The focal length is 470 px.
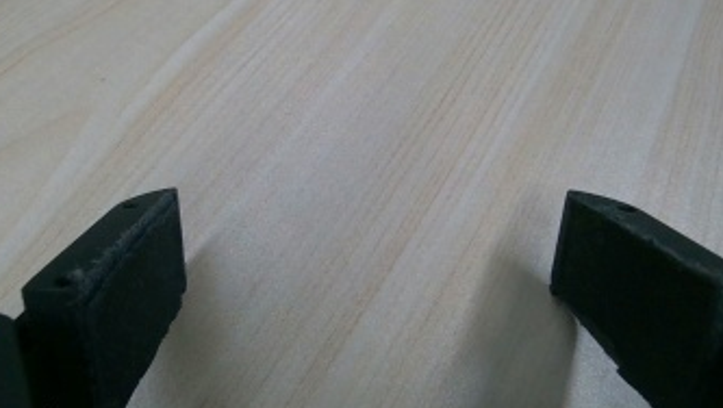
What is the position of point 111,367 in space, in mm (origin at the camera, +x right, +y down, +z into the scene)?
(-35, 23, 64)

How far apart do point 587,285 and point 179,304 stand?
3.07 inches

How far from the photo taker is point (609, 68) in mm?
139

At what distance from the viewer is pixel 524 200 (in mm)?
117

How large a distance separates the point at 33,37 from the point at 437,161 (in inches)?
4.77

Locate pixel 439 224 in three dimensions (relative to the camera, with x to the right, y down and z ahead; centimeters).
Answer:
(1.8, 0.5, 11.3)

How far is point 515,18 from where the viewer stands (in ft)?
0.477

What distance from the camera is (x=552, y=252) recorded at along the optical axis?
11.2 centimetres

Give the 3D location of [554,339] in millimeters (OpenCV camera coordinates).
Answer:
(41, 29, 103)

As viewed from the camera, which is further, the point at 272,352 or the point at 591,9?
the point at 591,9

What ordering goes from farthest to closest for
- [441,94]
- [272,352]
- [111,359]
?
[441,94] → [272,352] → [111,359]

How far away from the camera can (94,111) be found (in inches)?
4.69

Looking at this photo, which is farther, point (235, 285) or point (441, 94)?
point (441, 94)

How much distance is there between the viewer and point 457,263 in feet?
0.357

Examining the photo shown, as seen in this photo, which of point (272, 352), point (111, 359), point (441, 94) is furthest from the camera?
point (441, 94)

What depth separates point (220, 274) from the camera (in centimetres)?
10.4

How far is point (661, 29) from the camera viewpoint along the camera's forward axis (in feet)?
0.483

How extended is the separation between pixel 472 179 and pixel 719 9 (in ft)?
0.350

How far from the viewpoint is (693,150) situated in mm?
128

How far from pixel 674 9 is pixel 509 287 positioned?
11.2cm

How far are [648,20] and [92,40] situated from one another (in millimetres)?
168

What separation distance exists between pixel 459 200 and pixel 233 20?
3.34 inches

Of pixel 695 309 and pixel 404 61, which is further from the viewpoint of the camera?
pixel 404 61
